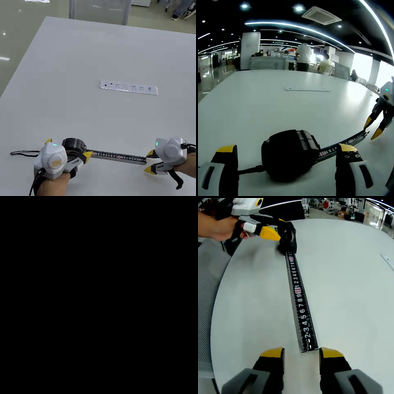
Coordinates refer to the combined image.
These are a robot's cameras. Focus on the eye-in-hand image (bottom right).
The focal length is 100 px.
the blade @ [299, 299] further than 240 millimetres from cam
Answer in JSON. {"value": false}
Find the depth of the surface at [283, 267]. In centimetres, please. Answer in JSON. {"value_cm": 22.6}
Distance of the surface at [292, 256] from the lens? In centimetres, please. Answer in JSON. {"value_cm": 22.9}
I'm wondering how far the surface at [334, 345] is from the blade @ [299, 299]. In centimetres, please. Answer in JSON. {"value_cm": 9.4}
